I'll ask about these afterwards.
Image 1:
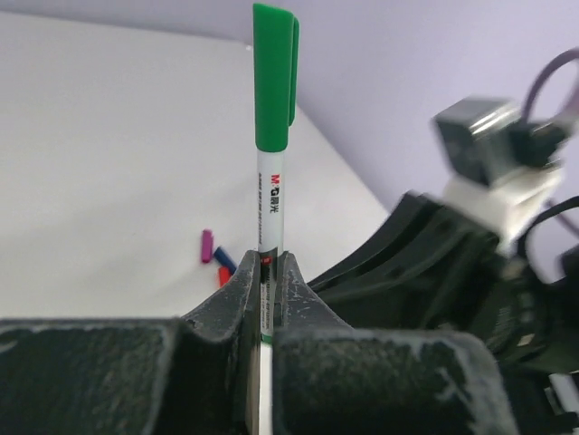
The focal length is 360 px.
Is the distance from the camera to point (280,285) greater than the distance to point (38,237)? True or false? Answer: False.
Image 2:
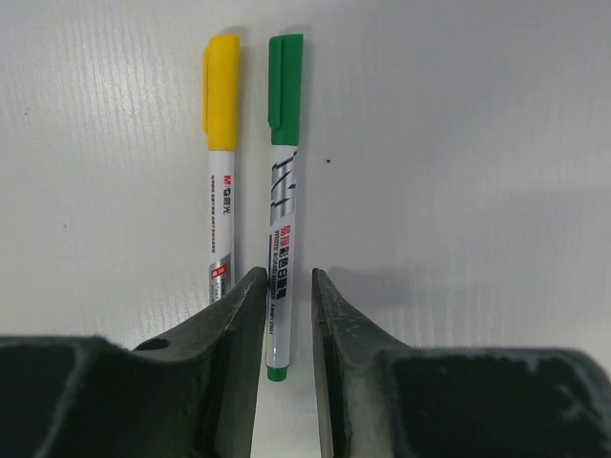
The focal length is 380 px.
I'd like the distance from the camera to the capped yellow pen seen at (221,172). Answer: 0.145 m.
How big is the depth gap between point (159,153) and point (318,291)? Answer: 0.033 m.
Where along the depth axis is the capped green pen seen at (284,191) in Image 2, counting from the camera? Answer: 0.150 m.
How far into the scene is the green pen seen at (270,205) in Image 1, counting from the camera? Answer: 0.127 m.
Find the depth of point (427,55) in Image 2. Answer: 0.144 m.
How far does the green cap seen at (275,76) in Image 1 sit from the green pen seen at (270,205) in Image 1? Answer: 0.043 m.
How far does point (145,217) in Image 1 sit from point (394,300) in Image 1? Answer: 0.313 m.
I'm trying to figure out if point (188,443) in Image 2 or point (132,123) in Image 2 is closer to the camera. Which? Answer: Point (188,443) in Image 2.
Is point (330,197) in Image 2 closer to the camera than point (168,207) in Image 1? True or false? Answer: True.
